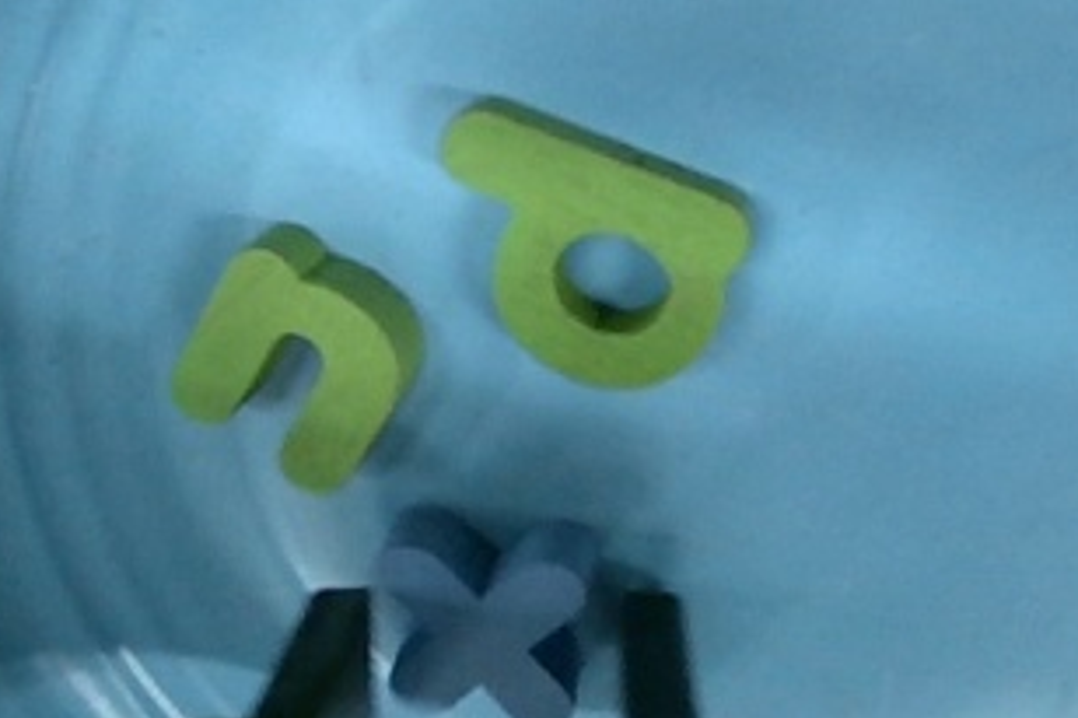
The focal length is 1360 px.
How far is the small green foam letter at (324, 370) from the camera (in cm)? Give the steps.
Actual span ≈ 2.3 cm
Edges: (211, 300), (392, 412)
Span in pixels = √((392 − 211)² + (412 − 300)²) = 213 px
Distance from the camera = focal length × actual span ÷ span in pixels = 1360 × 2.3 ÷ 213 = 14.7 cm
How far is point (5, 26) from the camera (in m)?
0.136
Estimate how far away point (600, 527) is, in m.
0.158
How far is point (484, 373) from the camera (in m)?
0.153
